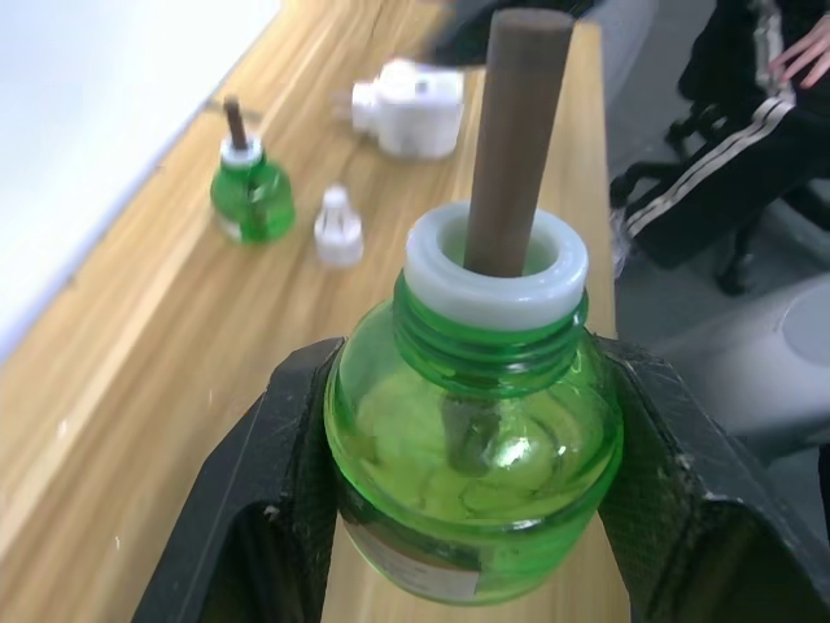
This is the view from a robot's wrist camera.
**Question:** Give me the direct distance from the white mosquito repellent heater seen at <407, 107> to the bottle seen at <474, 480>. Tell me briefly.
**Answer:** They're about 298 mm apart.

**Question:** How wide is the white mosquito repellent heater seen at <407, 107> from the gripper's point of view? Tell me briefly.
**Answer:** Maybe 73 mm.

**Question:** Depth-wise, the bottle seen at <474, 480> or the white mosquito repellent heater seen at <407, 107>: which comes first? Tell me briefly.
**Answer:** Pretty sure it's the bottle.

